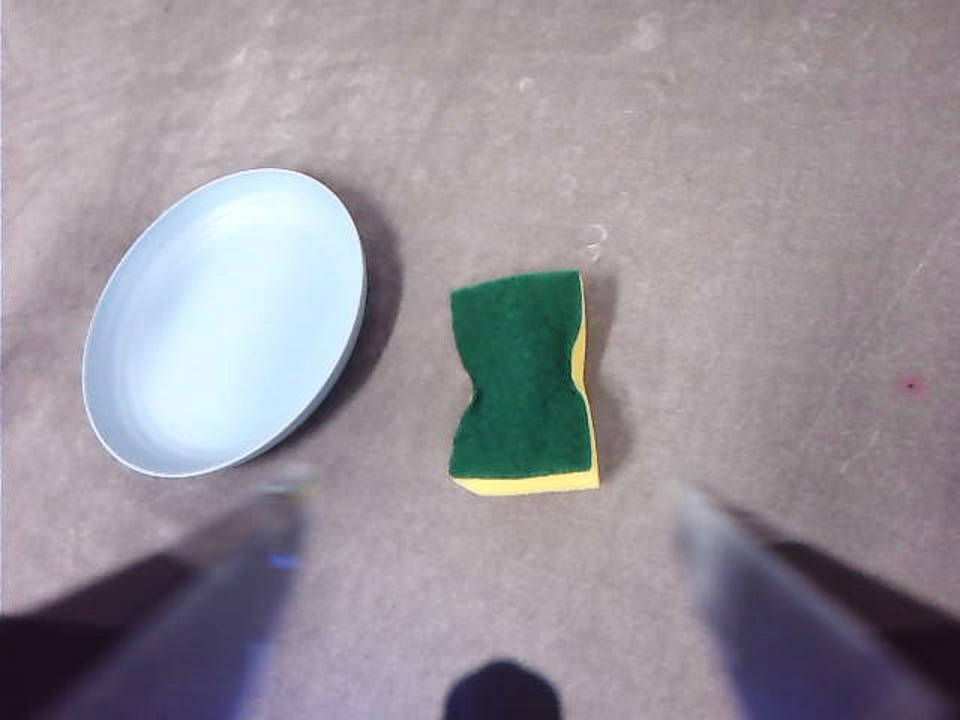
How far apart are the jaw tips and the plate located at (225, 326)? Report lengths in centimeters. Just the number.

34.8

What's the depth to the sponge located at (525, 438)? Report lengths in centimeters. Just the number.

30.1

Does the end effector have to travel left to line up with the sponge?

no

